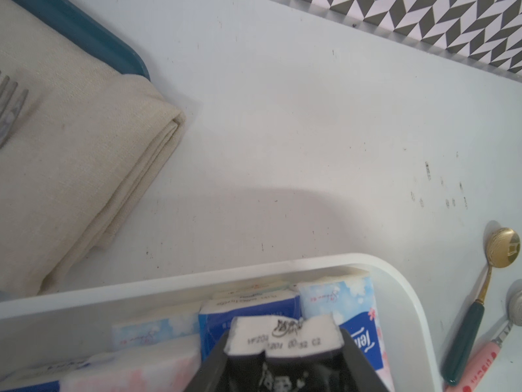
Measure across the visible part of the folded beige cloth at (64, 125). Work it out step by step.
Real size ~ 15.8 cm
Opposite edges: (64, 36), (64, 275)
Apparent size = 275 - 36 = 239 px
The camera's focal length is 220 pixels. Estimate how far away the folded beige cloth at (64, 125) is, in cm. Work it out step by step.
Distance from the camera = focal length * real size / apparent size = 220 * 15.8 / 239 = 14.5 cm
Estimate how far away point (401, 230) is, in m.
0.239
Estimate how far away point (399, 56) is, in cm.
28.9
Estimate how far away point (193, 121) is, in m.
0.193
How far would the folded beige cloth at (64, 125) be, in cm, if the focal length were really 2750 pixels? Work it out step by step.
Distance from the camera = focal length * real size / apparent size = 2750 * 15.8 / 239 = 181.8 cm
